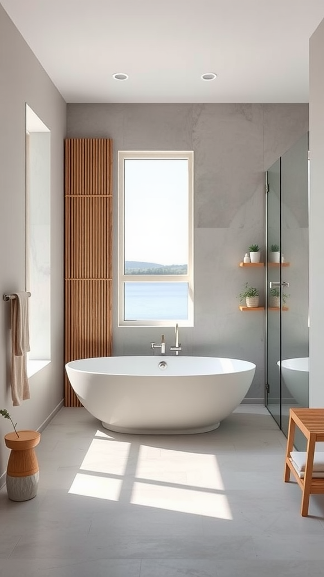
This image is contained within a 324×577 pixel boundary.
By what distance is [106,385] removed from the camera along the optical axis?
161 inches

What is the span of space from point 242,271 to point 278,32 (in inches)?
88.7

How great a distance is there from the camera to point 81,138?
5.25 metres

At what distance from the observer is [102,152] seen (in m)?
5.22

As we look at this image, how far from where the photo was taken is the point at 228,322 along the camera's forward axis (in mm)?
5355

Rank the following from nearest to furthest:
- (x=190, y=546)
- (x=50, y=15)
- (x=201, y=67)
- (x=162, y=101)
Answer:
(x=190, y=546)
(x=50, y=15)
(x=201, y=67)
(x=162, y=101)

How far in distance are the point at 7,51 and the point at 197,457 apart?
2.97 meters

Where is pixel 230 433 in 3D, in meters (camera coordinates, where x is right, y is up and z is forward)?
(0.56, -1.16, 4.39)

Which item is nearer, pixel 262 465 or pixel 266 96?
pixel 262 465

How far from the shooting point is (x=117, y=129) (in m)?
5.29

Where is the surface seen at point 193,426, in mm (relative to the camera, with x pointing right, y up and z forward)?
(250, -1083, 4285)

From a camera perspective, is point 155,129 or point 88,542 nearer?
point 88,542

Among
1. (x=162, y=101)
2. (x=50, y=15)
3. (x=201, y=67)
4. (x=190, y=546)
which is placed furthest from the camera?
(x=162, y=101)

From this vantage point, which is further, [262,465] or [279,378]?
[279,378]

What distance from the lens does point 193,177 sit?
5312 millimetres

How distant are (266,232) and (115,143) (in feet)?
5.59

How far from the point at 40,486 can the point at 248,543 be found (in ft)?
4.44

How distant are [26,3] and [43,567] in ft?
10.2

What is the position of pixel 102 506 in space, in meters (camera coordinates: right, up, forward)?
(-0.33, -1.20, 3.01)

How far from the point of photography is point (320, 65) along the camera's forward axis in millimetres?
3424

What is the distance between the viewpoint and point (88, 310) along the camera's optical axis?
5285 mm

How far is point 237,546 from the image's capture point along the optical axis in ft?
8.41

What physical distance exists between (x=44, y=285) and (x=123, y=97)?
192 cm
